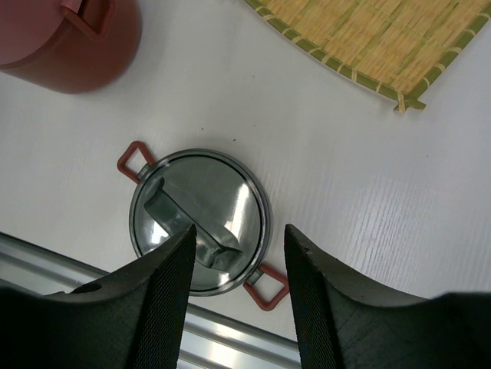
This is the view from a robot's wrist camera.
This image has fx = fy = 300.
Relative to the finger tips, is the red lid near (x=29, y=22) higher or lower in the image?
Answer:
Higher.
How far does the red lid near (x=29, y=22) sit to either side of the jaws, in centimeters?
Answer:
Left 14.7 cm.
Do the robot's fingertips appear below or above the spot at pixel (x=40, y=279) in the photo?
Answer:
Above.
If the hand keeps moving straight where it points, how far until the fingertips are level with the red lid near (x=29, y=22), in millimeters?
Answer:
141 mm.
